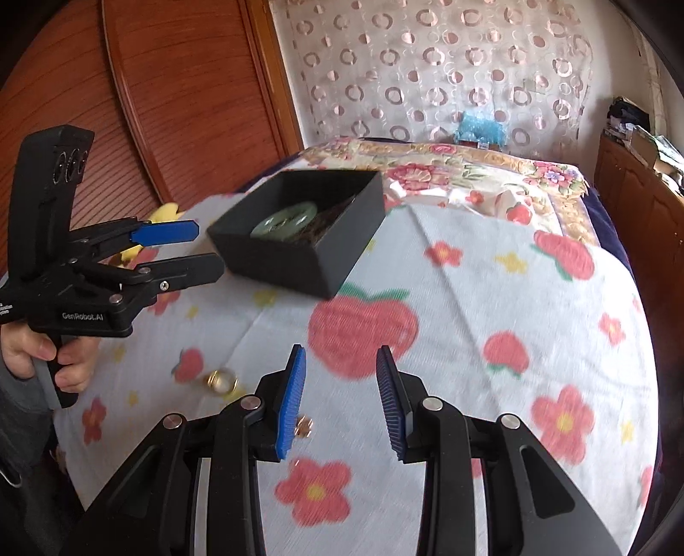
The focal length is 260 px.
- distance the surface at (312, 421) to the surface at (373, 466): 1.8 inches
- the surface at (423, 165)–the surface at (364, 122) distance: 44.0 inches
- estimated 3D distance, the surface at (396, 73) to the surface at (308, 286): 78.3 inches
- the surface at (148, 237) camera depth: 6.6 inches
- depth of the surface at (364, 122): 70.9 inches
